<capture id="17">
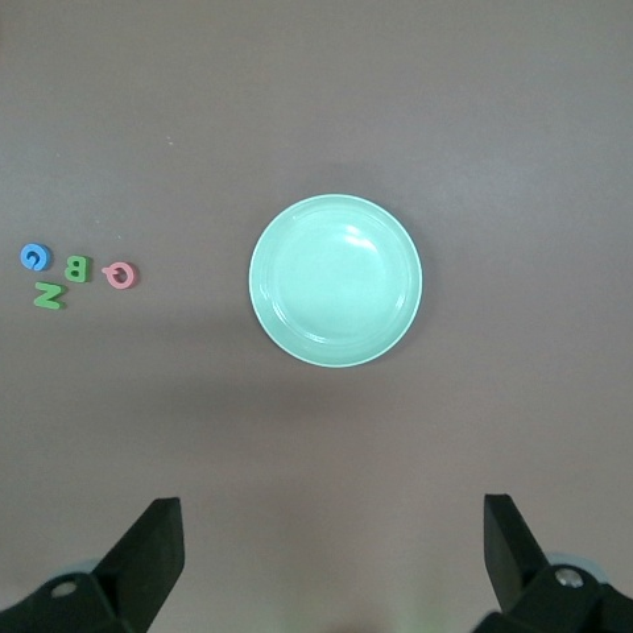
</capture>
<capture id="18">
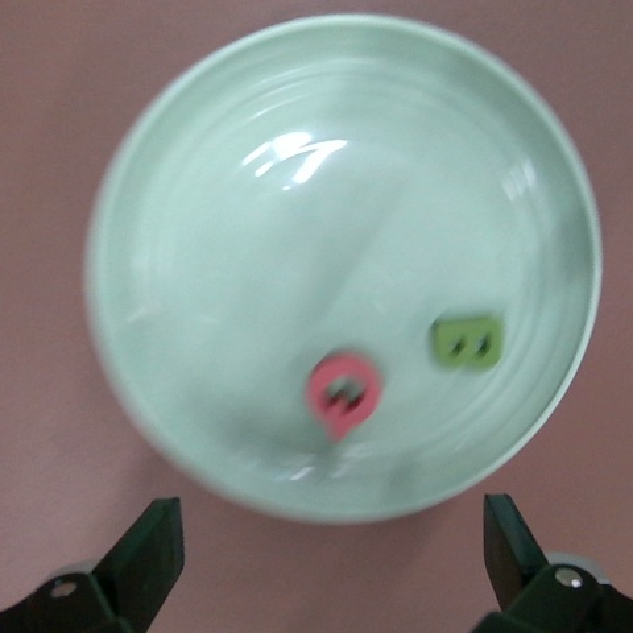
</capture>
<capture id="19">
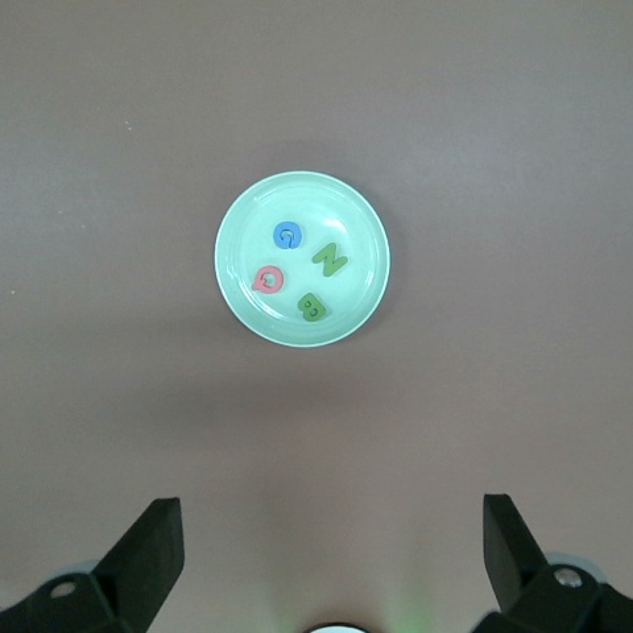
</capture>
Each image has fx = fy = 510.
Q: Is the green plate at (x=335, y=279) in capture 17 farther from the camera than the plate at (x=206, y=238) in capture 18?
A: Yes
